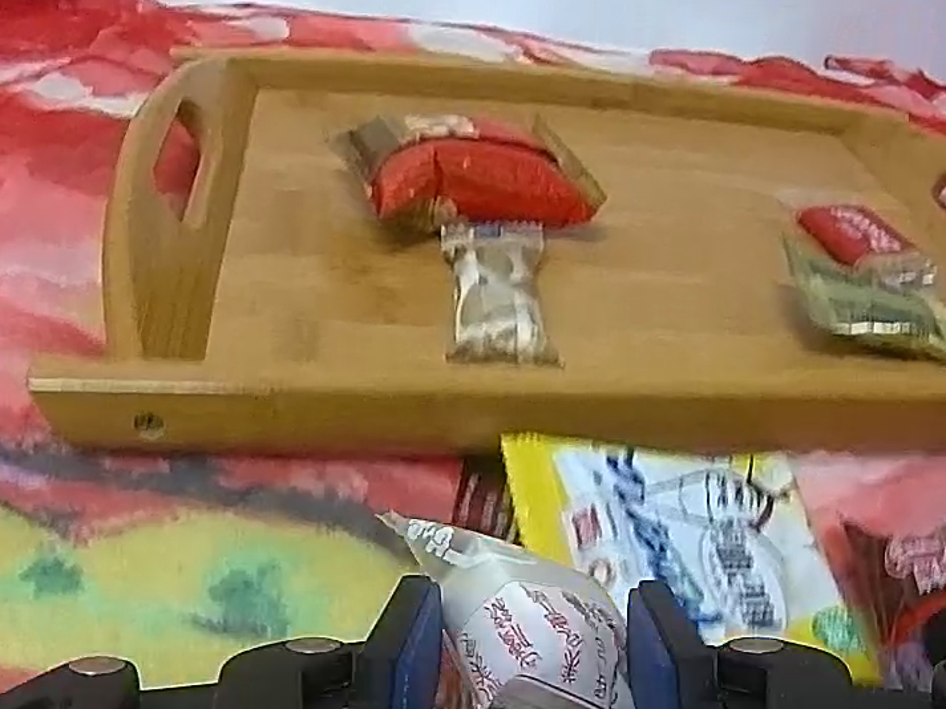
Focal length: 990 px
(1) What is the longest dimension of the red snack at (432,174)? Tell me briefly.
Solution: 0.083 metres.
(2) What's the as-the-crow-flies distance from the wooden tray at (270,319) to the yellow packet at (714,529)? Tell me briefly.
Solution: Around 0.146 metres, point to point.
(3) From the camera, how far is the wooden tray? Tell me briefly.
Solution: Roughly 0.294 metres.
(4) What's the camera's distance to the red snack at (432,174)? Tell me briefly.
Solution: Somewhere near 0.325 metres.
